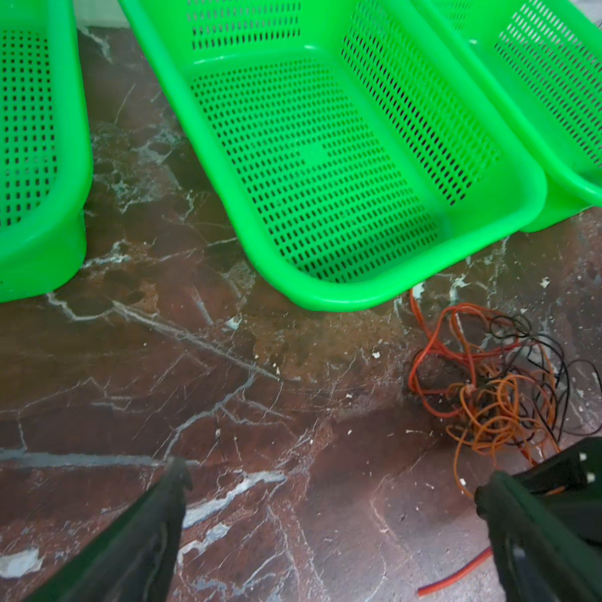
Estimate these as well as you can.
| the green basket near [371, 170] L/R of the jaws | right |
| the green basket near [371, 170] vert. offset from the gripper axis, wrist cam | up 1.6 inches |
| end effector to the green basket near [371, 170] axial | 13.0 inches |
